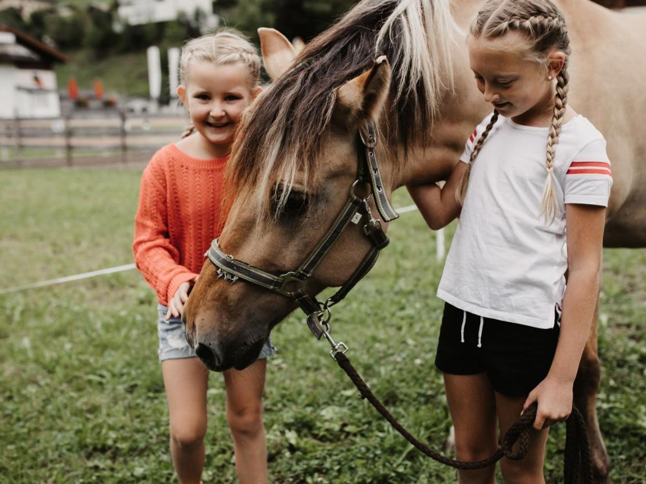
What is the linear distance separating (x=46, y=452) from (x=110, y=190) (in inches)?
306

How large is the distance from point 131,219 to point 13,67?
27.0m

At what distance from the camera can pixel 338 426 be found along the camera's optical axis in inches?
118

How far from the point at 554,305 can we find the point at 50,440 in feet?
8.77

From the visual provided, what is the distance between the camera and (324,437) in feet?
9.82

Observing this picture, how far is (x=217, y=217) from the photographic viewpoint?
82.0 inches

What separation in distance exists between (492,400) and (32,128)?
1906 centimetres

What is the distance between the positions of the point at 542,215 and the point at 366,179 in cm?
50

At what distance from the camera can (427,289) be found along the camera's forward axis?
15.8 feet

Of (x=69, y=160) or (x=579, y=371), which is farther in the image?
(x=69, y=160)

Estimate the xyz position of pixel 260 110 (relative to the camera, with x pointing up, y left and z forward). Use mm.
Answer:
(383, 182, 1633)

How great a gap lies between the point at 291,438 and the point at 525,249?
1.82 meters

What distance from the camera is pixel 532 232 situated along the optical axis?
1575 mm

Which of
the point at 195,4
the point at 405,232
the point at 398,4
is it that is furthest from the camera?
the point at 195,4

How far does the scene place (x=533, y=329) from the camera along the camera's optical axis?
160 cm

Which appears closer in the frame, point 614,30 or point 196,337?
point 196,337

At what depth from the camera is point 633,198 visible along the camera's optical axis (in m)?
2.32

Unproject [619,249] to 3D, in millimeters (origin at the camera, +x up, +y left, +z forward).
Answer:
(-83, -3095, 5807)

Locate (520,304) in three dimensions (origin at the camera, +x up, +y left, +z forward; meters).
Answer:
(-0.18, -0.56, 1.59)

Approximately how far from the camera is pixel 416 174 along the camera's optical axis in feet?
6.25

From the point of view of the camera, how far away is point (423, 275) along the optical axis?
5.15 m

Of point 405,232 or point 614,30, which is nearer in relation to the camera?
point 614,30

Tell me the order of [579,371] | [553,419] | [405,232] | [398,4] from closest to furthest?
[553,419] < [398,4] < [579,371] < [405,232]
